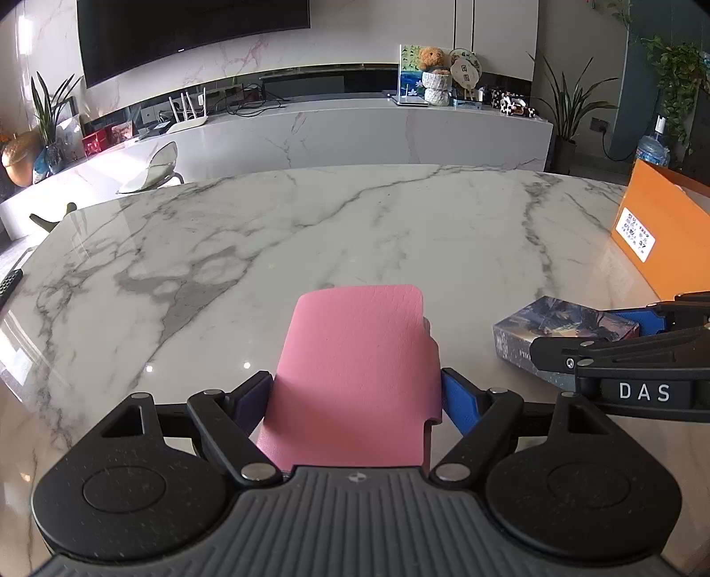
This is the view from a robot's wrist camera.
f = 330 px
camera-to-box at pixel (564,329) distance	0.174 m
estimated 3D distance, the box at pixel (564,329) to the marble table at pixel (311,231)	0.258 m
estimated 3D distance, the spot at pixel (493,520) to the pink wallet at pixel (360,373)	0.091 m
the marble table at pixel (311,231) camera depth	0.342 m
the spot at pixel (158,198) range from camera	0.442 m
